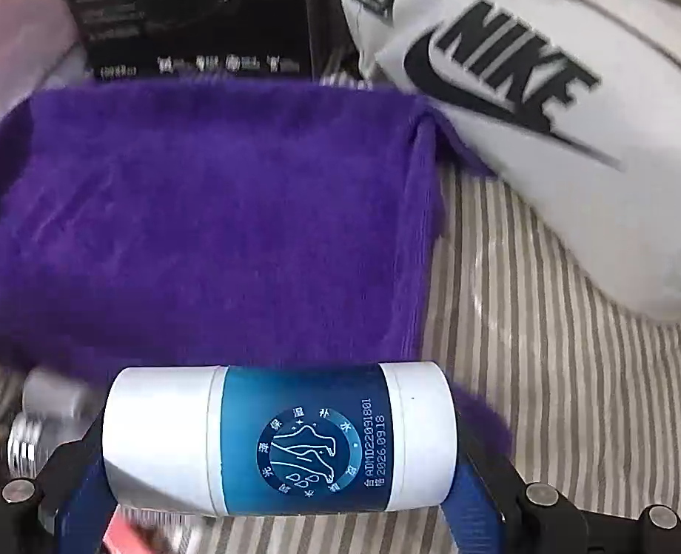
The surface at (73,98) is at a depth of 298 millimetres.
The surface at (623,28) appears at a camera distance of 154 millimetres.
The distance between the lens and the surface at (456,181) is 275 millimetres.
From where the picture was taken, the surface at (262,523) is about 163 millimetres away.
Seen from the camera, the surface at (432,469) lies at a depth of 86 millimetres.
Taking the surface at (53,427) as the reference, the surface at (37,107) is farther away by 157 millimetres.
